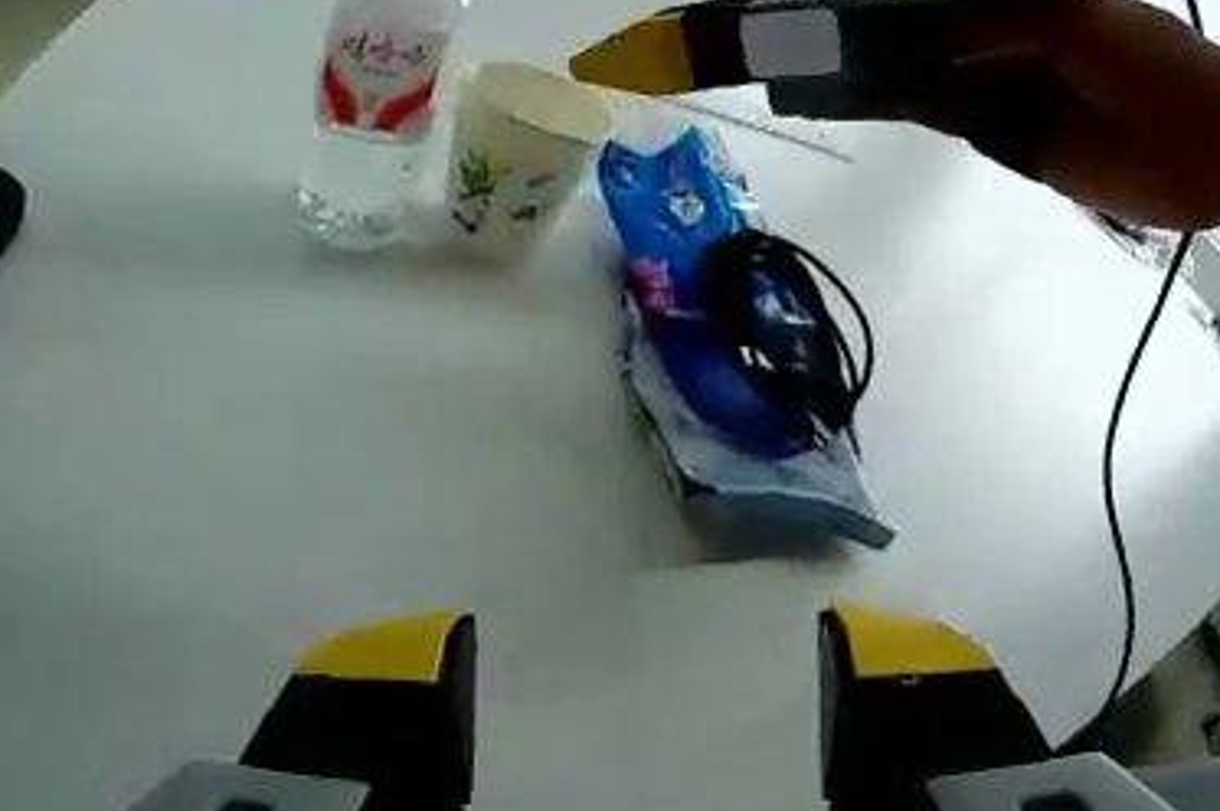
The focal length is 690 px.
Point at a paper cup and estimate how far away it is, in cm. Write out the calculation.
Pixel: (502, 158)
Edges: (456, 132), (573, 190)
Size in the image = √((573 − 456)² + (190 − 132)²) = 131 px
Physical size ≈ 5.9 cm
Depth = focal length × physical size / size in the image = 690 × 5.9 / 131 = 31.1 cm
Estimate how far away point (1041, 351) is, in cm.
55.9
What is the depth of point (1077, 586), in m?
0.33
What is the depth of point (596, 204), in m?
0.41
